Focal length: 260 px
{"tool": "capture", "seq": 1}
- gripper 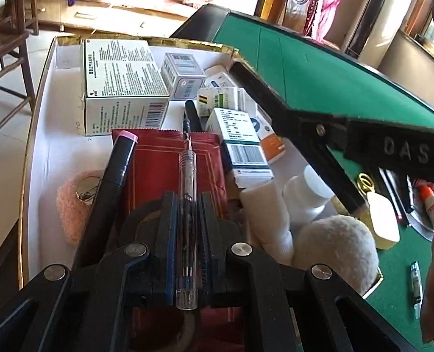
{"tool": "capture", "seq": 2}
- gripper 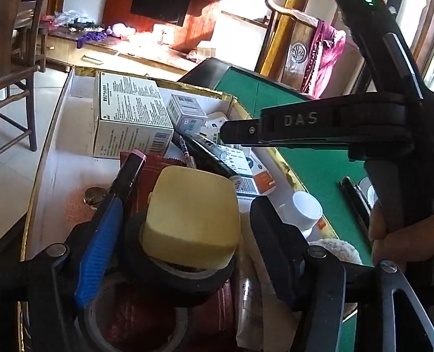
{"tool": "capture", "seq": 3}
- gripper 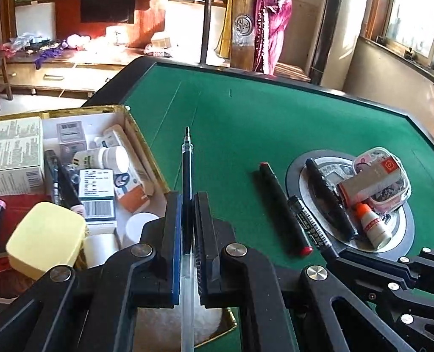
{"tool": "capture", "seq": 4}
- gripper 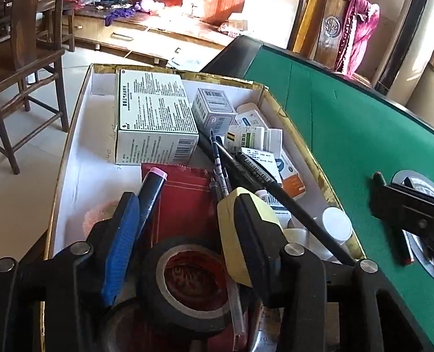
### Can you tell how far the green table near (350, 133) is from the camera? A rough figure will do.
413mm

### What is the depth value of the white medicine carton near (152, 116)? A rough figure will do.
217mm

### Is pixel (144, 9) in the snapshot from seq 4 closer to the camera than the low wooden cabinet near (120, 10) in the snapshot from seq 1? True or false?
false

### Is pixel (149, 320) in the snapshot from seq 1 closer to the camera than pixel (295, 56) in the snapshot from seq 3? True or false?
true

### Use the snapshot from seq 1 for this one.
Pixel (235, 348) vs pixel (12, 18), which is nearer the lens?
pixel (235, 348)

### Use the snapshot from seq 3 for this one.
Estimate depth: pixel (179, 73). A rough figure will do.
597mm

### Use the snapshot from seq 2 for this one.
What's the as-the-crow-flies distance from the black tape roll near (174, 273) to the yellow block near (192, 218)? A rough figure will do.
28mm

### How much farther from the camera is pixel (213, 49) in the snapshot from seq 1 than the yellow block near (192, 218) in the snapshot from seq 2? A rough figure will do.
188mm

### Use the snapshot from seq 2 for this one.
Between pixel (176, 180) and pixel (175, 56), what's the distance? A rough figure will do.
2111mm

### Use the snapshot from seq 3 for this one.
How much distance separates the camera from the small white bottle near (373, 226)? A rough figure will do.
281mm

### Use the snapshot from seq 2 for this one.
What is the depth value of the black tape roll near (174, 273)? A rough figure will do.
113mm

